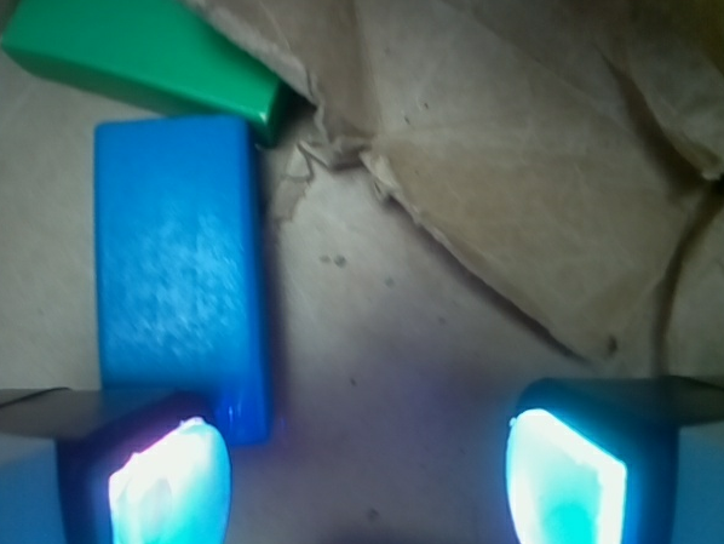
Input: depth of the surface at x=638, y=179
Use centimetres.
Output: About 9.4cm.
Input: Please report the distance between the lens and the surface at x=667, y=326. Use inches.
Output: About 3.4in.
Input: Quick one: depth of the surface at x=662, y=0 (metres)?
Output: About 0.076m.
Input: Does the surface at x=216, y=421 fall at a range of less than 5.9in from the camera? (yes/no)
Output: Yes.
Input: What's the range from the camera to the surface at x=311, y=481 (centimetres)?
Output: About 8.2cm.
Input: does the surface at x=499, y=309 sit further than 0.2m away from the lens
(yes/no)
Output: No.
